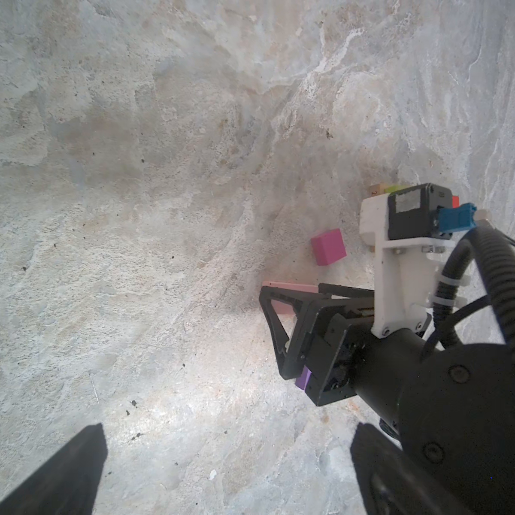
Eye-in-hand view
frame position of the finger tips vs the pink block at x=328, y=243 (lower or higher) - Lower
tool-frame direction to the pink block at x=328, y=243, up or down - Down
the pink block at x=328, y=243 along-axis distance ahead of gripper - 0.223 metres
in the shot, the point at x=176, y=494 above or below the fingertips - Below
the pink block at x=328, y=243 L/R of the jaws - Right
